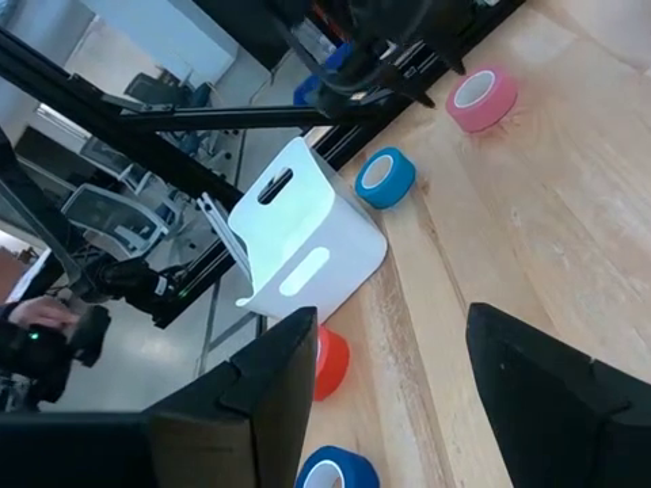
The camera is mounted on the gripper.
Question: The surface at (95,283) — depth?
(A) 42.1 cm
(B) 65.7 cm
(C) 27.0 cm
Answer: (B) 65.7 cm

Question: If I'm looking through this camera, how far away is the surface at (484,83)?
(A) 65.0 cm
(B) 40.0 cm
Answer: (B) 40.0 cm

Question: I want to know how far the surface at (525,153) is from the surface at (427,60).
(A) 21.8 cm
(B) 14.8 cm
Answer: (A) 21.8 cm

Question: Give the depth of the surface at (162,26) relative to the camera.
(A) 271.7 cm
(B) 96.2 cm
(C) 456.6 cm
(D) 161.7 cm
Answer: (C) 456.6 cm

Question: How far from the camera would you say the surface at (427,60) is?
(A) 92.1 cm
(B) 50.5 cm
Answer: (B) 50.5 cm

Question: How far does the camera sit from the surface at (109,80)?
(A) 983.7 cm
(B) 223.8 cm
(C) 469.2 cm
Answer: (C) 469.2 cm

